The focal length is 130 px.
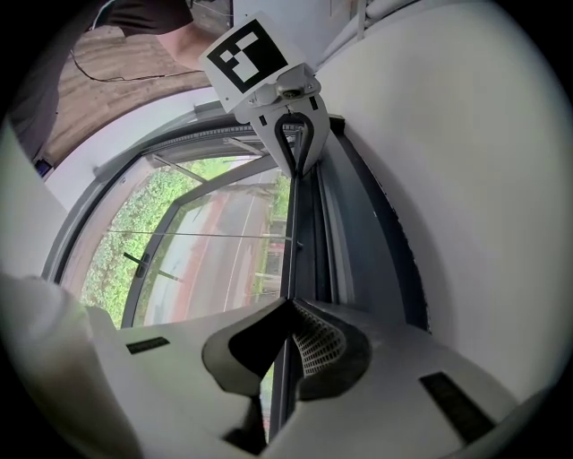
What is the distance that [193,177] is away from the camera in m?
0.517

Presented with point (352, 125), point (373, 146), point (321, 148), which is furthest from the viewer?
point (352, 125)

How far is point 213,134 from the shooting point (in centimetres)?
35.9

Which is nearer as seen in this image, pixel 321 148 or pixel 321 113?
pixel 321 113

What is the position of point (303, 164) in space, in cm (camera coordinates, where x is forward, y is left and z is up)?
(18.1, -2.3, 9.7)

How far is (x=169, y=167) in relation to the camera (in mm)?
466

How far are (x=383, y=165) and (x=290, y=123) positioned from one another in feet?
1.030

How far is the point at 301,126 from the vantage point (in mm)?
350

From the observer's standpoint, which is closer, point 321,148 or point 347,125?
point 321,148

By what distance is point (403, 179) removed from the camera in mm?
145

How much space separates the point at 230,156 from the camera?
1.498ft

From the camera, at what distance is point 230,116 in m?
0.344

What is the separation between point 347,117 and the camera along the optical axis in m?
0.315

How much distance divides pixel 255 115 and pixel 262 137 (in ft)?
0.099

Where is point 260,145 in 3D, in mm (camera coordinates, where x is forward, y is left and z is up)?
(406, 88, 292)

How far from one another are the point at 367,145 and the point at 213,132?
1.497 ft
